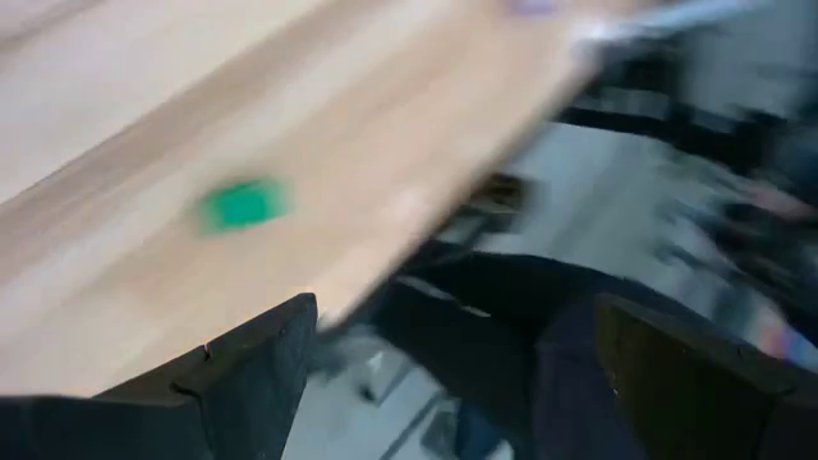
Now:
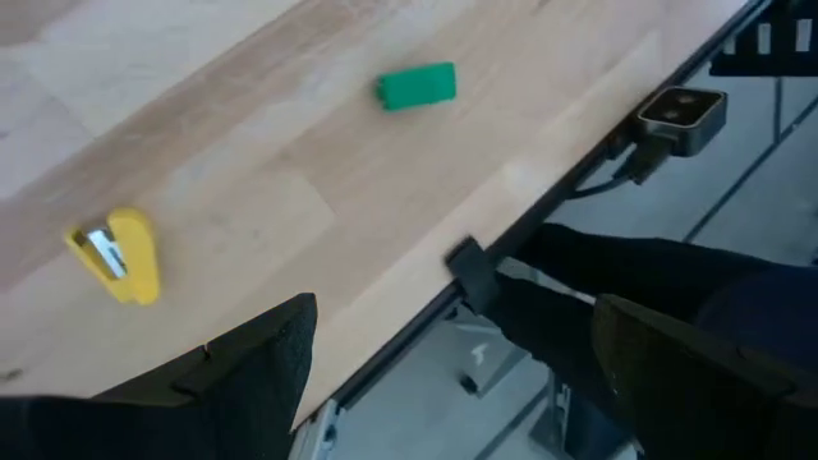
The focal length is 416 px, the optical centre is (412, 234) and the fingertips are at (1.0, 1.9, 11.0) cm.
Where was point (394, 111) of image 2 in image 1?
[222, 229]
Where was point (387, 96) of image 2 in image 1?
[214, 215]
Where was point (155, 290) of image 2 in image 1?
out of view
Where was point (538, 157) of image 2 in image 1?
[379, 241]
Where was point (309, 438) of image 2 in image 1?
out of view
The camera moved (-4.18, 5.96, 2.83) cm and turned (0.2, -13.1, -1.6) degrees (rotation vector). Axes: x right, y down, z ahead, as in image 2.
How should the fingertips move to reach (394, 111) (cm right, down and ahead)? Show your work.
In image 1: (222, 229)
Lens distortion: small
Corrected for the turn = (222, 229) rotated by (-0.2, 13.1, 1.6) degrees = (328, 227)
Disparity in y = 227 - 111 = 116 px
Pixels from centre = 227 - 234 = -7 px
Depth = (focal length * move down - pixels from centre * move ahead) / disparity = (416 * 5.96 - (-7) * 2.83) / 116 = (2479.36 - (-19.81)) / 116 = 2499.17 / 116 = 21.5 cm
Right of the camera = (x - centre x) * depth / focal length = (394 - 412) * 21.5 / 416 = -0.9 cm
Down from the camera = (y - centre y) * depth / focal length = (111 - 234) * 21.5 / 416 = -6.4 cm
Offset = (right, down, depth) - fingertips = (-0.9, -6.4, 21.5) - (1.0, 1.9, 11.0) = (-1.9, -8.3, 10.5) cm
Between the fingers? no
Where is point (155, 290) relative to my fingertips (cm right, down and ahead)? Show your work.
In image 1: out of view, so can't triangulate
Depth by eye: about 17.3 cm
Right of the camera = (x - centre x) * depth / focal length = (155 - 412) * 17.3 / 416 = -10.7 cm
Down from the camera = (y - centre y) * depth / focal length = (290 - 234) * 17.3 / 416 = 2.3 cm
Offset = (right, down, depth) - fingertips = (-10.7, 2.3, 17.3) - (1.0, 1.9, 11.0) = (-11.7, 0.4, 6.3) cm
Between the fingers? no
